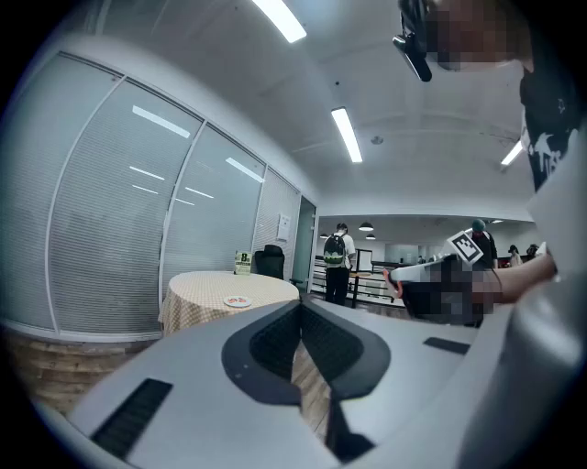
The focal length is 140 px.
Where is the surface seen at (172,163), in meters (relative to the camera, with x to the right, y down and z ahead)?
(-1.141, -0.658, 0.971)

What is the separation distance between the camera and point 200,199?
1.26m

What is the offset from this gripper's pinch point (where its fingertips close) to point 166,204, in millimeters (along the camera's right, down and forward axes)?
(-1165, -313, 868)

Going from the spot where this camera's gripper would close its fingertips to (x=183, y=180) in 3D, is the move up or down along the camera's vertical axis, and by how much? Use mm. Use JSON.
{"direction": "up", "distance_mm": 565}

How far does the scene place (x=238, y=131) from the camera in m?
1.54

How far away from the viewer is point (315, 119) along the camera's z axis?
2.06 m

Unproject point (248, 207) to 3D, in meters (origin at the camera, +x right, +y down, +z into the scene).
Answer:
(-0.624, -0.350, 1.800)

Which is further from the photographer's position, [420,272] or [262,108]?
[262,108]

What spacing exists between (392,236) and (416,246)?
845 millimetres

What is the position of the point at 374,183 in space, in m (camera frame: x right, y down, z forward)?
(1.932, -1.197, 2.956)

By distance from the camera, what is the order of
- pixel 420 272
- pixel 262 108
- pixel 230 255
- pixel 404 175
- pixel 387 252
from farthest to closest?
pixel 387 252 → pixel 404 175 → pixel 262 108 → pixel 230 255 → pixel 420 272

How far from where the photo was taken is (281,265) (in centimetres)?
206.5

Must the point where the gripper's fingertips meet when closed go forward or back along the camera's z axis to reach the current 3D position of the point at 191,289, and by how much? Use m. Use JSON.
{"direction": "forward", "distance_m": 0.570}

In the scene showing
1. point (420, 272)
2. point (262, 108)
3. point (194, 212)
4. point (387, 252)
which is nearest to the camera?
point (420, 272)

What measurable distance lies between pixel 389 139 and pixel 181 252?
3679mm

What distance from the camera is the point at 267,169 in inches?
81.38

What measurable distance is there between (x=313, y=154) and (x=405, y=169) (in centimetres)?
223.0

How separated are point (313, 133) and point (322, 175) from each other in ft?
4.78

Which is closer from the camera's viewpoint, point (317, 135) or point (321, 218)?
point (317, 135)

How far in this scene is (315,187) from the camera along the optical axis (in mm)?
3510

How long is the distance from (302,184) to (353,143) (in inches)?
53.61

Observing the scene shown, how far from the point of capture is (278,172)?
2.26 meters

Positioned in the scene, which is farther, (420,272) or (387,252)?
(387,252)

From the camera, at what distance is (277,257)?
6.709ft

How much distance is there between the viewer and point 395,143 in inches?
82.29

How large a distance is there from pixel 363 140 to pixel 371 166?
88.7 cm

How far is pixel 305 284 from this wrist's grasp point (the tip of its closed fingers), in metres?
3.54
